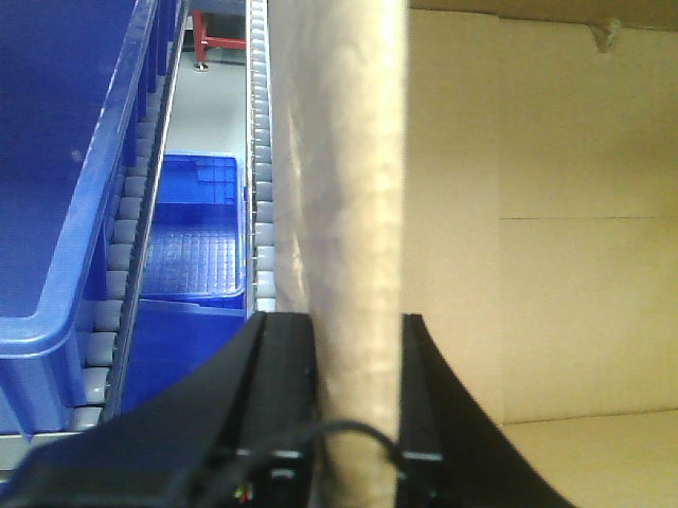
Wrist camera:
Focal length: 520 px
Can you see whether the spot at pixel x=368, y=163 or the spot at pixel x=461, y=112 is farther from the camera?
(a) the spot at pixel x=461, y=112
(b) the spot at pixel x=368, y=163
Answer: a
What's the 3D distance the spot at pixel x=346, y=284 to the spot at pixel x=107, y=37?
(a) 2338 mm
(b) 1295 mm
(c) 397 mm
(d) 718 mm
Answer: d
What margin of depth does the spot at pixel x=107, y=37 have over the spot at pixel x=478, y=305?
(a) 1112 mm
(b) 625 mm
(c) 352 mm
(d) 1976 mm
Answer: c
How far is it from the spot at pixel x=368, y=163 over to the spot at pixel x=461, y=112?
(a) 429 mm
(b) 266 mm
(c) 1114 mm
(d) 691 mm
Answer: b
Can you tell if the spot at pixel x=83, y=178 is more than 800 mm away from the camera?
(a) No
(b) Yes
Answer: a
